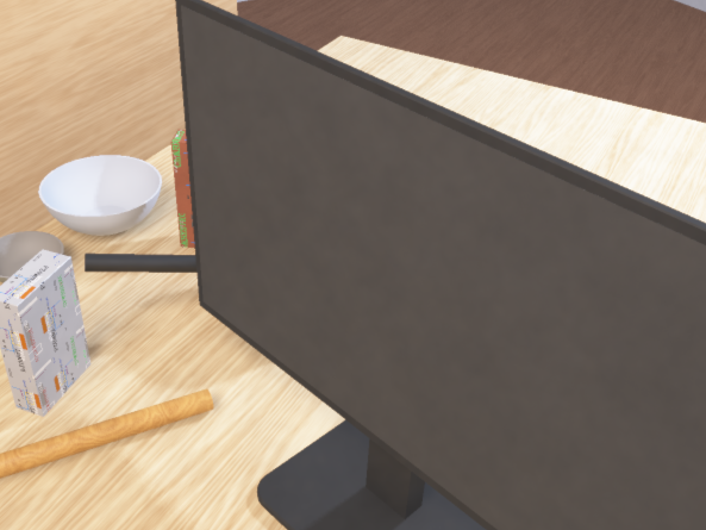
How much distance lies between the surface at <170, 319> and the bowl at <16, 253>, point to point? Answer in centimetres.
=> Approx. 26.5 cm
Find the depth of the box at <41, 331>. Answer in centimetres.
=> Approx. 90.9 cm
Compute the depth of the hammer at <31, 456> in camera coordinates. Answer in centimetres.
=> Approx. 88.0 cm
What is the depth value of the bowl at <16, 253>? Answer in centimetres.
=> Approx. 118.4 cm
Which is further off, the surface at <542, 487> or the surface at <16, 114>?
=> The surface at <16, 114>
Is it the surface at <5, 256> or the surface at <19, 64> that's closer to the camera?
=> The surface at <5, 256>
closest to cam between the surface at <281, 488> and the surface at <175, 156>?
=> The surface at <281, 488>
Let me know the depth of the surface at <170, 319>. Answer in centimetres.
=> Approx. 109.9 cm
